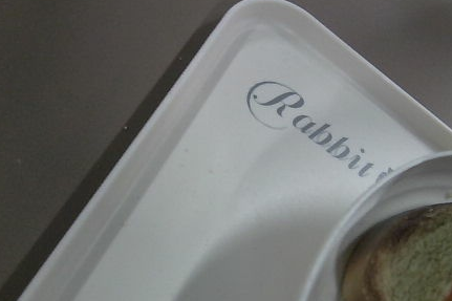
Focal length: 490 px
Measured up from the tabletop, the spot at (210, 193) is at 0.000 metres.
